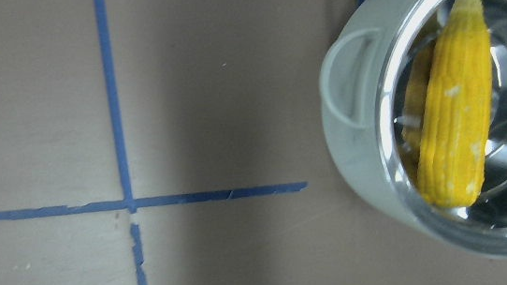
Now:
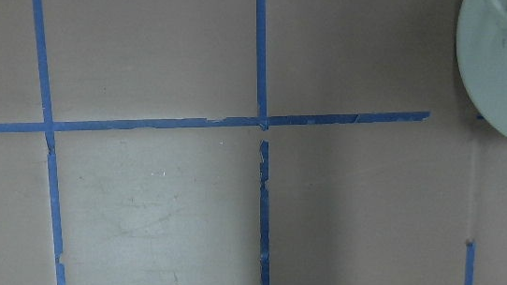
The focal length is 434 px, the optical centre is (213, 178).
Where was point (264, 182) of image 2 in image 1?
[139, 265]
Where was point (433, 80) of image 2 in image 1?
[308, 148]
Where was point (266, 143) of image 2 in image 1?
[136, 226]
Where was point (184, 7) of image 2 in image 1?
[25, 89]
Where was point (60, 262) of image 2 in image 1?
out of view
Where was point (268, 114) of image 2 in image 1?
[135, 197]
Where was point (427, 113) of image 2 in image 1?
[305, 184]
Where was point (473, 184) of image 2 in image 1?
[359, 249]
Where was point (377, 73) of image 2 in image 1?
[248, 145]
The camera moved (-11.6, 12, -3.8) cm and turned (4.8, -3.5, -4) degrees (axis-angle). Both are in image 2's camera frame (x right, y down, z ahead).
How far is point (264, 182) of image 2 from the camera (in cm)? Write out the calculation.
In image 1: (139, 265)
Lens distortion: small
Corrected for the turn = (139, 265) rotated by (-4.8, 3.5, 4) degrees = (158, 298)
Shift in y = 298 − 182 = 116 px
Pixels from centre = 298 − 178 = 120 px
Depth = (focal length × move down − pixels from centre × move ahead) / shift = (434 × 12 − 120 × (-3.8)) / 116 = (5208 − (-456)) / 116 = 5664 / 116 = 48.8 cm
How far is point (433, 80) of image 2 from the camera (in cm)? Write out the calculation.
In image 1: (308, 148)
Lens distortion: small
Corrected for the turn = (308, 148) rotated by (-4.8, 3.5, 4) degrees = (337, 192)
Shift in y = 192 − 80 = 112 px
Pixels from centre = 192 − 178 = 14 px
Depth = (focal length × move down − pixels from centre × move ahead) / shift = (434 × 12 − 14 × (-3.8)) / 112 = (5208 − (-53.2)) / 112 = 5261.2 / 112 = 47.0 cm
